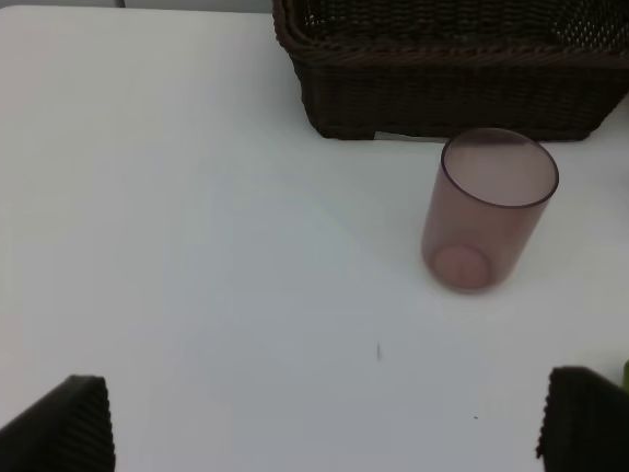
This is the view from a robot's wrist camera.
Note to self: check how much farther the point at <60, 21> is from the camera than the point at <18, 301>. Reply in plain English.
How much farther the point at <60, 21> is than the point at <18, 301> from the camera: 0.197 metres.
